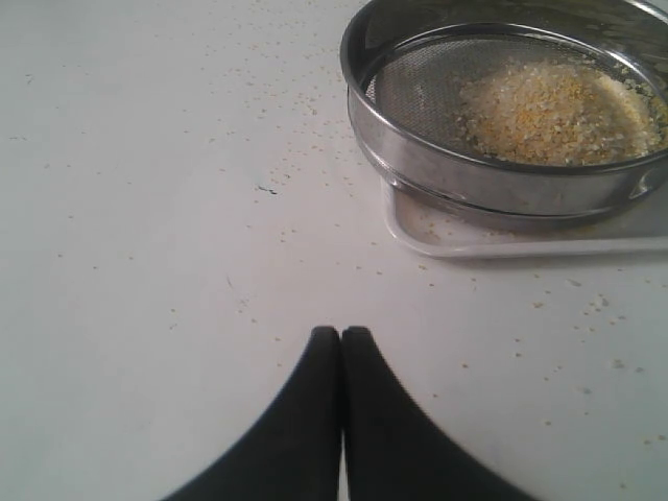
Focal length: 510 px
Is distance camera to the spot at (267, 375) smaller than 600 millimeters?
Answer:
Yes
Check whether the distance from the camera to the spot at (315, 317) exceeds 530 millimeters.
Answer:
No
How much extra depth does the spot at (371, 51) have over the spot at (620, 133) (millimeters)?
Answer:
61 millimeters
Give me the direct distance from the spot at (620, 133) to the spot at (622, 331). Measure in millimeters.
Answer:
116 millimeters
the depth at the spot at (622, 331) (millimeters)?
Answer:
237 millimeters
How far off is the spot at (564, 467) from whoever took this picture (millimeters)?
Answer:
200 millimeters
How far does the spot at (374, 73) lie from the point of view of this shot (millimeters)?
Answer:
356 millimeters
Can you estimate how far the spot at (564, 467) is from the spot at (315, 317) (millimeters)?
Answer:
122 millimeters
